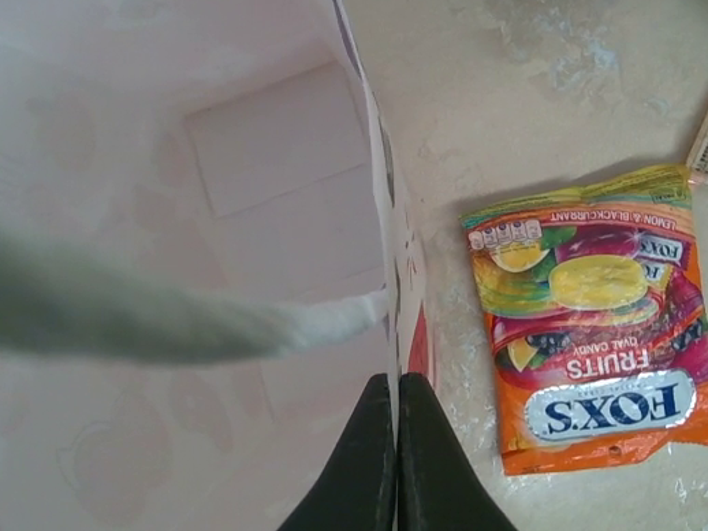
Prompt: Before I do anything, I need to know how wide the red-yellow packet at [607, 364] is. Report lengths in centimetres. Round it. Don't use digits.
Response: twelve centimetres

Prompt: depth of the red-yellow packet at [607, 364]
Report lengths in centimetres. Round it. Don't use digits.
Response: thirty centimetres

